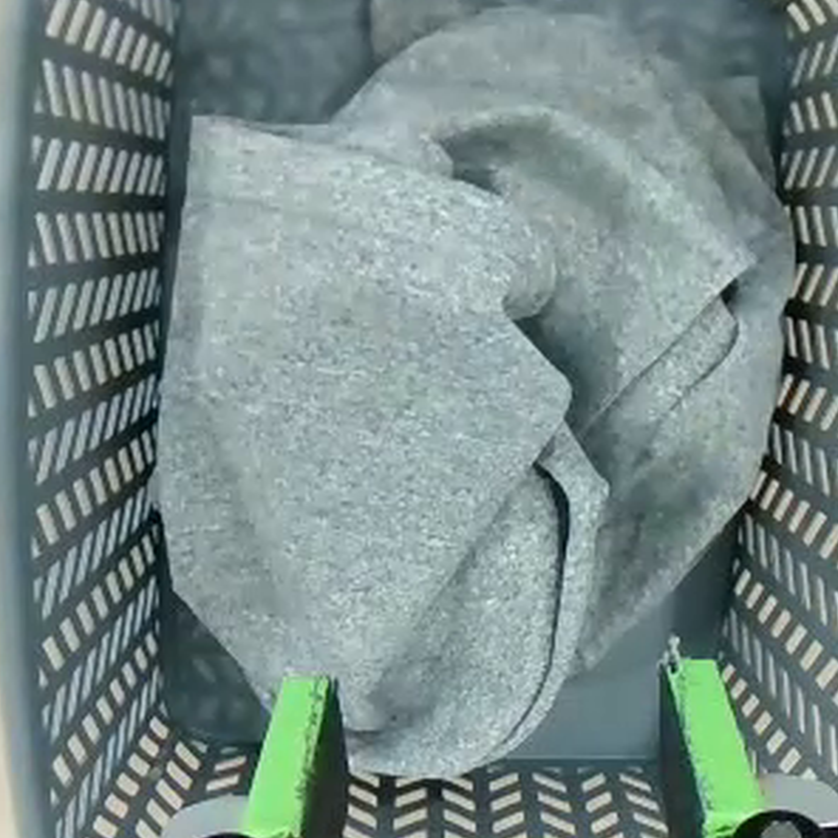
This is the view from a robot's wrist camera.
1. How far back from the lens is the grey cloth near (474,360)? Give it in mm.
I'd say 238 mm.
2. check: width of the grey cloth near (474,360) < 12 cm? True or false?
false
